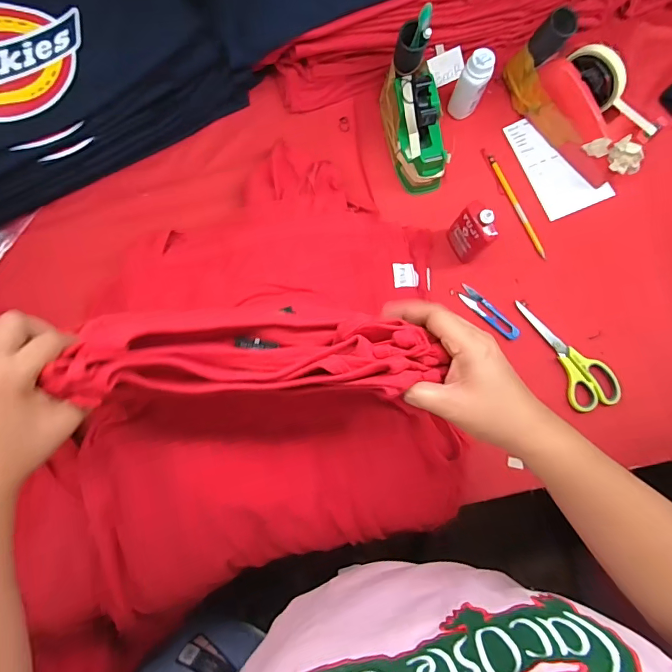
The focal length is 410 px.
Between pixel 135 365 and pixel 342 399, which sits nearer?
pixel 135 365

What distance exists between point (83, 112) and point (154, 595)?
2.145 ft

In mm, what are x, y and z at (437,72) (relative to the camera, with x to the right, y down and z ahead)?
(157, -413, 648)

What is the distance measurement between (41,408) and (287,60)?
57.5 cm

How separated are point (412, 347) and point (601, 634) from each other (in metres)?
0.221

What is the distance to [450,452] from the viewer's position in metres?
0.510

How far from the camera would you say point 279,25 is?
550 mm

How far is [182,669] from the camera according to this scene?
824mm

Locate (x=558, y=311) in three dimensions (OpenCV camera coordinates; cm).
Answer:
(32.8, -3.7, 62.6)

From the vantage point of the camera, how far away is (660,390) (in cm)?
60.0

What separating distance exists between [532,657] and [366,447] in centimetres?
26.5

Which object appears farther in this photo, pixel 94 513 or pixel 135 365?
pixel 94 513

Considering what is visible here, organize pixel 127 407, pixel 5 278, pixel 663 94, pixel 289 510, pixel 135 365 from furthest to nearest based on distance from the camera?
pixel 663 94, pixel 5 278, pixel 289 510, pixel 127 407, pixel 135 365

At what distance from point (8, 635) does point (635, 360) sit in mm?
760

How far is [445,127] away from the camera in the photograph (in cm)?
64.1

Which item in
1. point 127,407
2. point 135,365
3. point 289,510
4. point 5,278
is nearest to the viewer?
point 135,365

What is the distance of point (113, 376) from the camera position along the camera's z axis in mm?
322

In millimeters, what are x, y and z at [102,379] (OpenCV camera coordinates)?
(-183, 34, 316)

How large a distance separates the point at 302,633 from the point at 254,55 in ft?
2.215

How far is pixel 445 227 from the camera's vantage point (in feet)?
2.051

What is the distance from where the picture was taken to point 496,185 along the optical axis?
633 millimetres

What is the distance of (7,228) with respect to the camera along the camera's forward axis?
0.613 metres

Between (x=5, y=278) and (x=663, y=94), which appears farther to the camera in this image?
(x=663, y=94)
